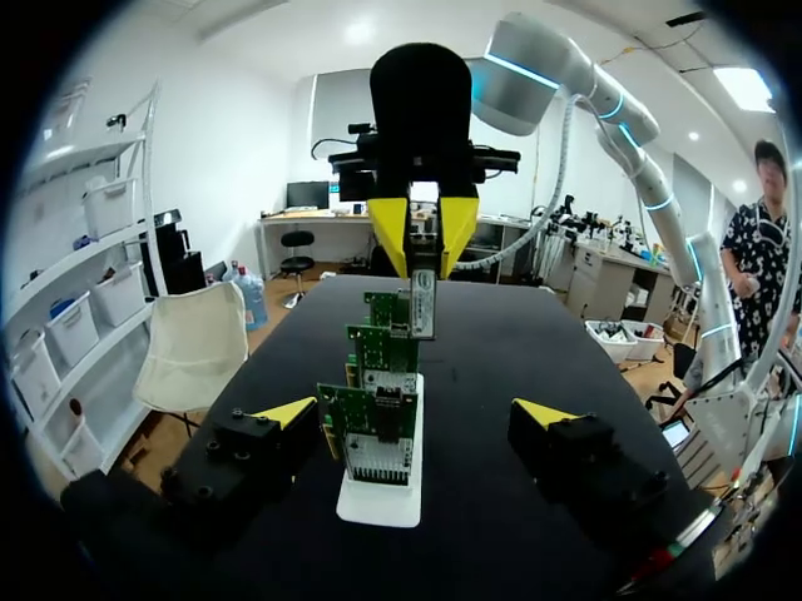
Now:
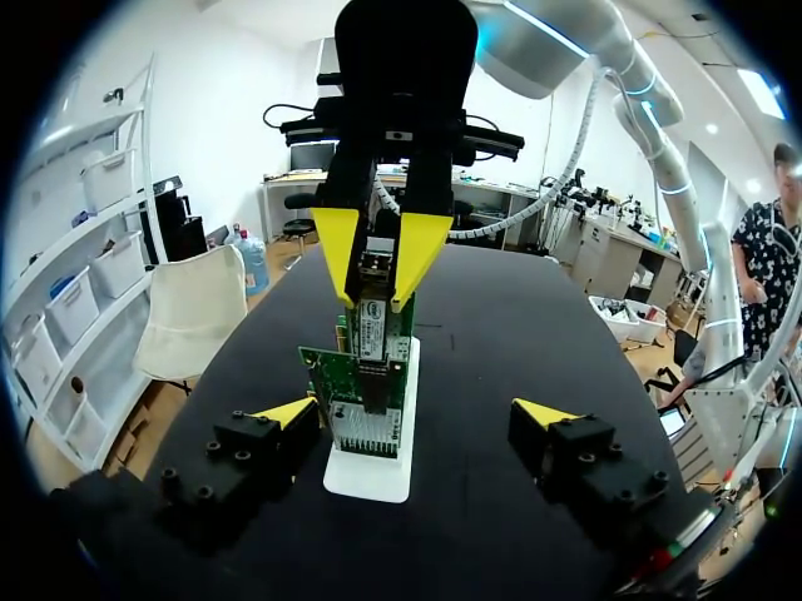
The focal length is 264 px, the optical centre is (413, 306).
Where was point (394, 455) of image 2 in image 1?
[405, 482]
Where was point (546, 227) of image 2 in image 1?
[540, 256]
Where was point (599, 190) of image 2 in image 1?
[589, 215]
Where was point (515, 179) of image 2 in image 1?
[507, 211]
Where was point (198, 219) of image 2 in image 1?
[197, 254]
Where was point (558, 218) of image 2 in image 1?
[550, 246]
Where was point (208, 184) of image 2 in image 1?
[207, 219]
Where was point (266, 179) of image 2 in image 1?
[263, 216]
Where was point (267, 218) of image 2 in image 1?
[264, 255]
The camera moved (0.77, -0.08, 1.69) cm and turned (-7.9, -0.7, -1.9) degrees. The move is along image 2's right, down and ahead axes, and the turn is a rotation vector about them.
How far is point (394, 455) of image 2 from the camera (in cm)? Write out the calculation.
Same point in image 1: (405, 482)
Lens distortion: too large to triangulate
Depth by eye ≈ 19.8 cm
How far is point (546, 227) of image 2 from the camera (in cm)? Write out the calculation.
Same point in image 1: (540, 256)
Lens distortion: too large to triangulate
Depth by eye ≈ 239.8 cm
